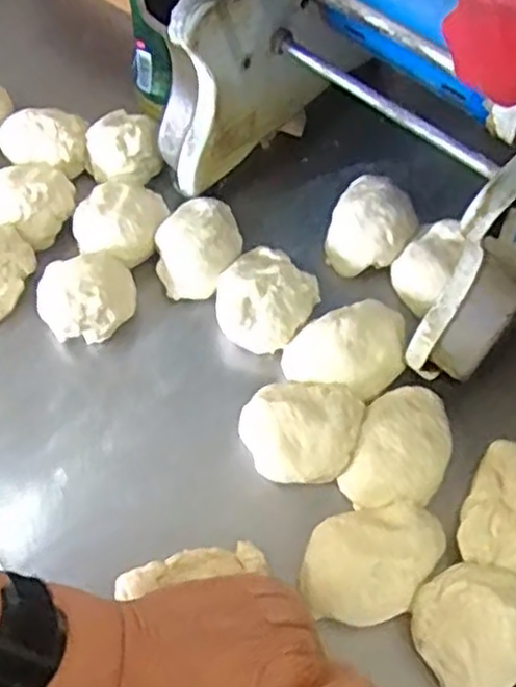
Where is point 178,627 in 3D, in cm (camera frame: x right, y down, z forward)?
(-4.0, 14.3, 39.4)

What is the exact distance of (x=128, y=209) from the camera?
0.576 m

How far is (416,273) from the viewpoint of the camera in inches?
22.10

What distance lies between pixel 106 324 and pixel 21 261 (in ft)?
0.272

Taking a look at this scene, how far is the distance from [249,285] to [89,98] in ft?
0.950

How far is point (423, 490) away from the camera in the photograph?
0.488 meters

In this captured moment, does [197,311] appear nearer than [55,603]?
No

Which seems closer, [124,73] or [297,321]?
[297,321]

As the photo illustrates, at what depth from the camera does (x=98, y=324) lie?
0.535 m

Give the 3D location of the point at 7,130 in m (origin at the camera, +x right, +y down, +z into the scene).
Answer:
(-0.203, -0.173, 0.620)

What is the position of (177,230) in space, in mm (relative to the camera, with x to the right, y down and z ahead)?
(-59, -83, 569)

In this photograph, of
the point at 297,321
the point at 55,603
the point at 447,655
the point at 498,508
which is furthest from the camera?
the point at 297,321

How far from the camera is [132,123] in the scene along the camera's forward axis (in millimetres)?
612

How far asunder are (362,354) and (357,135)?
9.04 inches

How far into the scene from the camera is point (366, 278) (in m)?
0.582

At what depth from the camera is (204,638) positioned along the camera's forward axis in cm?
38.9

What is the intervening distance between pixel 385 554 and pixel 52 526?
0.221 metres

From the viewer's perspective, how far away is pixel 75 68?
28.13 inches

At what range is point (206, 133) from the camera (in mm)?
553

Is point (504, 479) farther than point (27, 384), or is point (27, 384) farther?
point (27, 384)

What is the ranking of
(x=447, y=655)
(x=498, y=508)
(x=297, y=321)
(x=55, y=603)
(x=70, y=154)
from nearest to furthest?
1. (x=55, y=603)
2. (x=447, y=655)
3. (x=498, y=508)
4. (x=297, y=321)
5. (x=70, y=154)

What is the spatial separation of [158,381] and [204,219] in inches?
4.88

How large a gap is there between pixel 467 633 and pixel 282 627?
0.104 m
